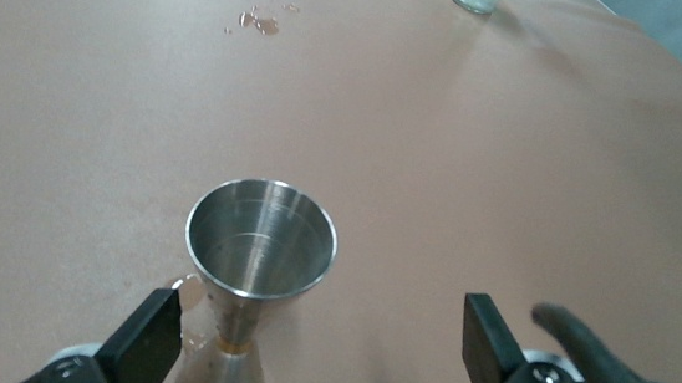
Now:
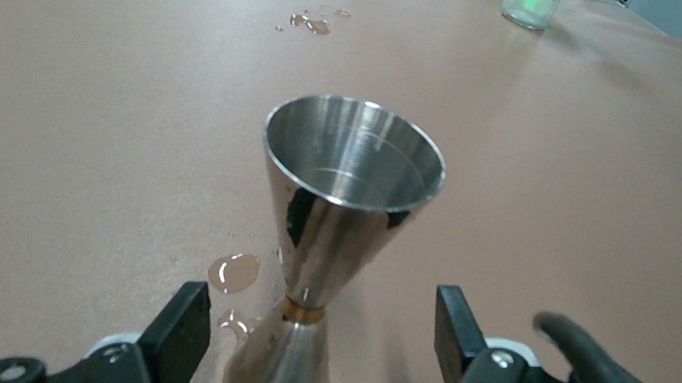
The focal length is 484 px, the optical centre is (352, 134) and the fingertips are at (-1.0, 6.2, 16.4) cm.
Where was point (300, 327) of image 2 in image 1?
[233, 357]
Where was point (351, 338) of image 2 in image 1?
[286, 346]
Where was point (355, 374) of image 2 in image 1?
[288, 378]
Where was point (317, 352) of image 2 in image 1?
[250, 371]
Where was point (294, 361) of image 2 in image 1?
[230, 381]
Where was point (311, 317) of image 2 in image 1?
[242, 349]
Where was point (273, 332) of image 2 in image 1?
[211, 360]
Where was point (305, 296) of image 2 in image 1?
[235, 337]
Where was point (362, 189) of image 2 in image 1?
[278, 249]
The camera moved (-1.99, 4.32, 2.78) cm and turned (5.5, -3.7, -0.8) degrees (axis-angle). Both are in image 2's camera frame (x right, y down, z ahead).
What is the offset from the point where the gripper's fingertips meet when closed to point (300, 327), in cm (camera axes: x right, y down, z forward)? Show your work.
Same point in image 1: (233, 357)
Lens distortion: small
With the camera's turn undone = (233, 357) rotated by (-5.5, 3.7, 0.8) degrees = (257, 411)
Disparity in y = 411 - 327 = 84 px
Pixels from centre = 411 - 134 = 277 px
Depth = (focal length * move down - pixels from centre * move ahead) / disparity = (484 * 4.32 - 277 * 2.78) / 84 = (2090.88 - 770.06) / 84 = 1320.82 / 84 = 15.7 cm
Right of the camera = (x - centre x) * depth / focal length = (300 - 352) * 15.7 / 484 = -1.7 cm
Down from the camera = (y - centre y) * depth / focal length = (327 - 134) * 15.7 / 484 = 6.3 cm
Offset = (right, down, depth) - fingertips = (-1.7, 6.3, 15.7) - (-1.0, 6.2, 16.4) = (-0.7, 0.1, -0.7) cm
Is that point where the fingertips would close? yes
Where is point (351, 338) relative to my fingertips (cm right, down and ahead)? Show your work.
Same point in image 1: (286, 346)
Lens distortion: small
With the camera's turn undone = (286, 346) rotated by (-5.5, 3.7, 0.8) degrees = (312, 401)
Disparity in y = 401 - 338 = 63 px
Pixels from centre = 401 - 134 = 267 px
Depth = (focal length * move down - pixels from centre * move ahead) / disparity = (484 * 4.32 - 267 * 2.78) / 63 = (2090.88 - 742.26) / 63 = 1348.62 / 63 = 21.4 cm
Right of the camera = (x - centre x) * depth / focal length = (351 - 352) * 21.4 / 484 = 0.0 cm
Down from the camera = (y - centre y) * depth / focal length = (338 - 134) * 21.4 / 484 = 9.0 cm
Offset = (right, down, depth) - fingertips = (0.0, 9.0, 21.4) - (-1.0, 6.2, 16.4) = (1.0, 2.8, 5.0) cm
Is that point where the fingertips would close? no
